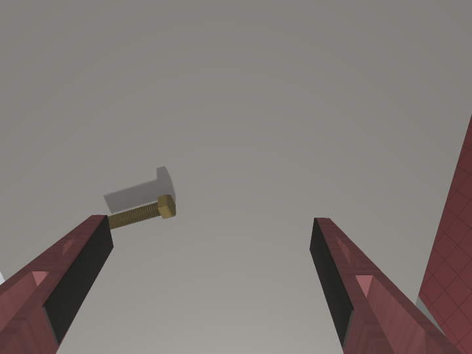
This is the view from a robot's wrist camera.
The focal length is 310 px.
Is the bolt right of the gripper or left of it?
Left.
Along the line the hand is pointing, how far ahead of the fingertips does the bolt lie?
90 mm.
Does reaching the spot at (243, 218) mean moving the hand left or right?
Right.
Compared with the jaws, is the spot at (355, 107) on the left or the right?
Right.
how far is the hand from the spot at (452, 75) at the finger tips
175 mm.
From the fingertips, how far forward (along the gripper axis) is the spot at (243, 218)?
102 mm.
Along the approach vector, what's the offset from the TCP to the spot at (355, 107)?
102 mm.
